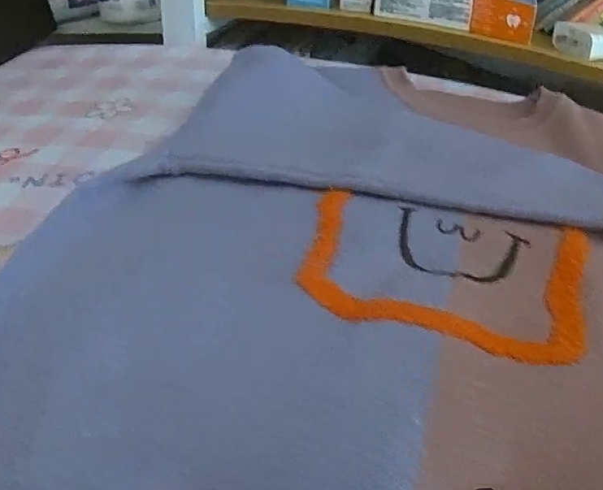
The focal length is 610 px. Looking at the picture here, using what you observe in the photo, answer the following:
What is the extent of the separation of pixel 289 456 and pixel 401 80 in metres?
0.350

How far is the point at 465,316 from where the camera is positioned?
259mm

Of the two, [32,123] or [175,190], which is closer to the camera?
[175,190]

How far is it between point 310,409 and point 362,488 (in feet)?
0.126

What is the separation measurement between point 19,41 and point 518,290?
59.8 cm

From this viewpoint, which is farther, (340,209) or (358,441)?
(340,209)

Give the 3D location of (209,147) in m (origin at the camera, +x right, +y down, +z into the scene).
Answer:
(-0.055, -0.060, 0.363)

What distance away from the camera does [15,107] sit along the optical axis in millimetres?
482

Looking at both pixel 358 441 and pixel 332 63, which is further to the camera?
pixel 332 63

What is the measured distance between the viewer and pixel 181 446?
19.8cm

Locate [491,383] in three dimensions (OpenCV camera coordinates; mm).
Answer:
(75, 53, 227)

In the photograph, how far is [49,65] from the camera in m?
0.567

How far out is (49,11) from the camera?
2.157 feet

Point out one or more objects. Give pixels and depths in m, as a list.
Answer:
- sweater [290,356]: 0.236 m
- wooden bookshelf [431,37]: 0.532 m

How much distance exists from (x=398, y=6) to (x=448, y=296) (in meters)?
0.363

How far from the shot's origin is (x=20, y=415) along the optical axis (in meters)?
0.204

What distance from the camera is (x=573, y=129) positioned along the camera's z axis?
1.355 ft

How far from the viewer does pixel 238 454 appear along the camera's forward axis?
19.7 cm
